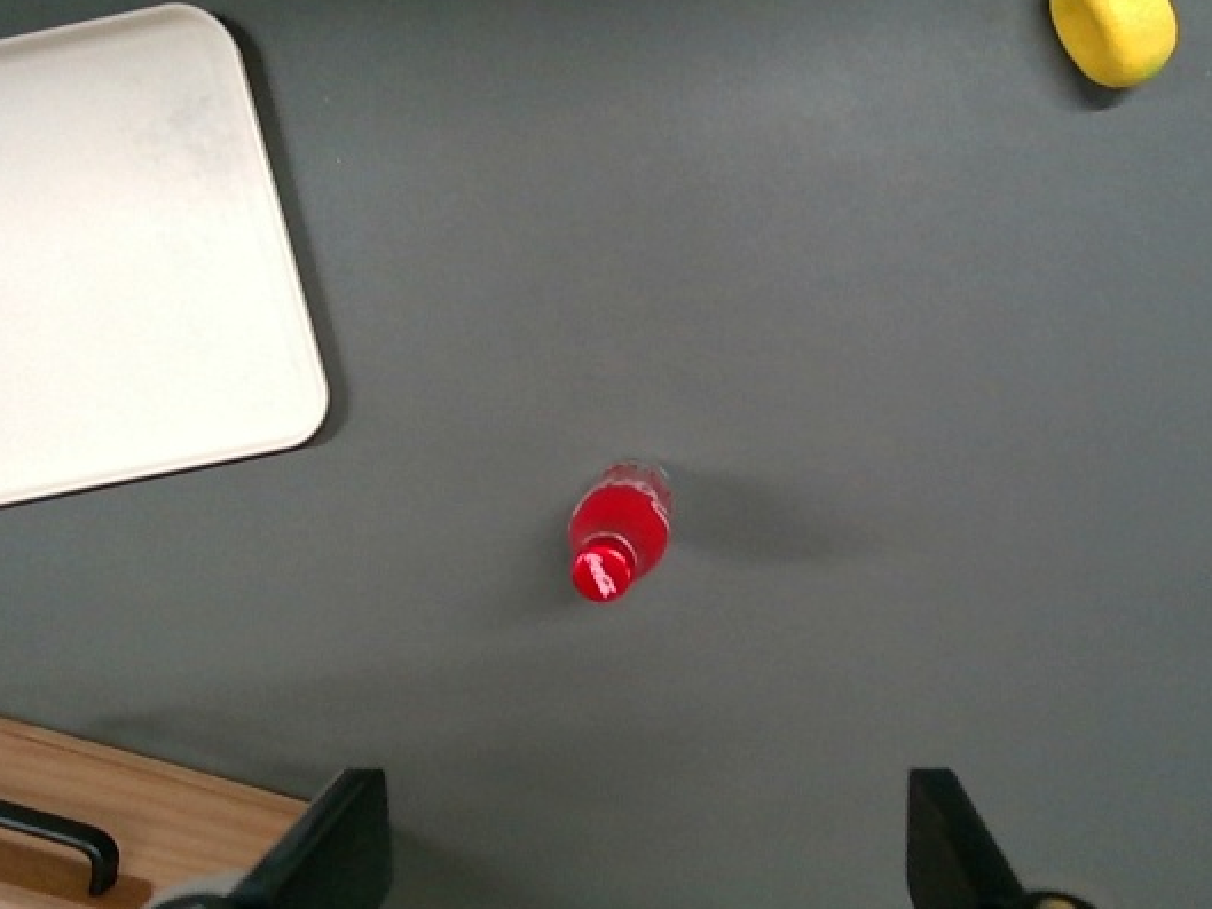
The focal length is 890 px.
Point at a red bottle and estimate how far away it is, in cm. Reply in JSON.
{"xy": [617, 534], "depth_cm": 45.2}
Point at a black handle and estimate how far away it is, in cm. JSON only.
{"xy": [44, 832], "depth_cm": 49.5}
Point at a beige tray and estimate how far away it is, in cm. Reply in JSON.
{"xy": [113, 230], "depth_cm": 55.4}
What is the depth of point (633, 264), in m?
0.56
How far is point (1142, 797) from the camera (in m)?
0.62
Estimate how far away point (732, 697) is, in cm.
60.9
